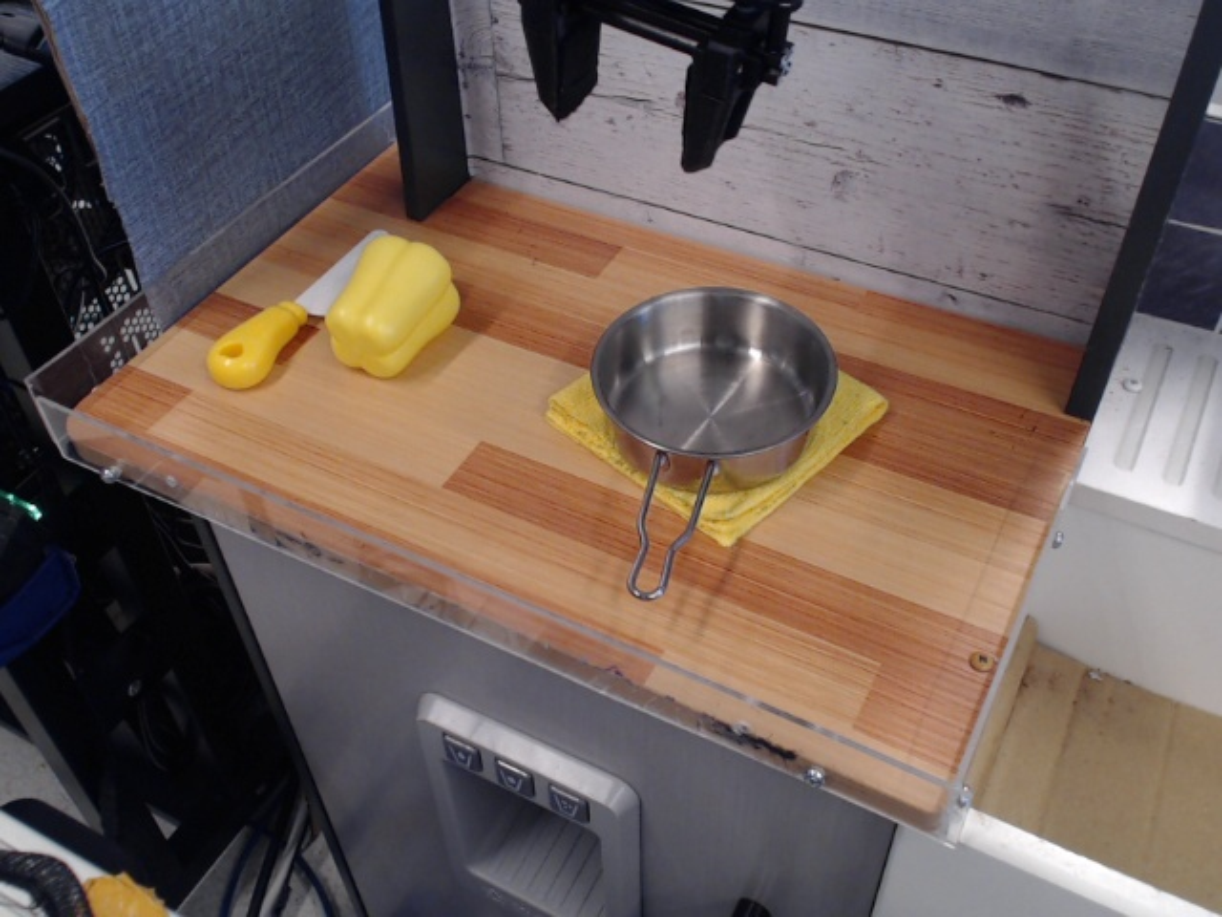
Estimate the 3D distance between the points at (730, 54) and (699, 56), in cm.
1.1
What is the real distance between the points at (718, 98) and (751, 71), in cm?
1.3
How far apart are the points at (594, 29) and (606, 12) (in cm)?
3.0
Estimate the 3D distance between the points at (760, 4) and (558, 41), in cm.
7.7
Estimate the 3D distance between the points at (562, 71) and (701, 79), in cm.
6.0
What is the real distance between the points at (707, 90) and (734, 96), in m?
0.009
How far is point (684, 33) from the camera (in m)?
0.370
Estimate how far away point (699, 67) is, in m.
0.364
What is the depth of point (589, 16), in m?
0.386
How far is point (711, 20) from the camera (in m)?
0.371
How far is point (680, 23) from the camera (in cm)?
36.9
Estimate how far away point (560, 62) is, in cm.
39.9
